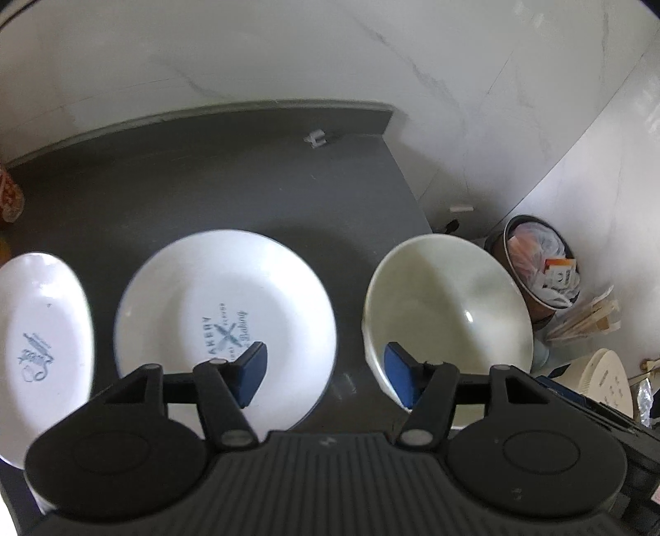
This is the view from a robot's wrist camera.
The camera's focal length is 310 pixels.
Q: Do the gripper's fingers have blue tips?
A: Yes, the tips of the black gripper's fingers are blue.
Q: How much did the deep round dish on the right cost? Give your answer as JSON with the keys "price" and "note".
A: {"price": null, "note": "The photo can't show what it cost."}
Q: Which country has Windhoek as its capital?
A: Windhoek is the capital of Namibia.
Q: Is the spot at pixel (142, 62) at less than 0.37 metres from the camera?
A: Yep.
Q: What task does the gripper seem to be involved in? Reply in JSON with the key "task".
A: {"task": "handling or arranging dishes on a table"}
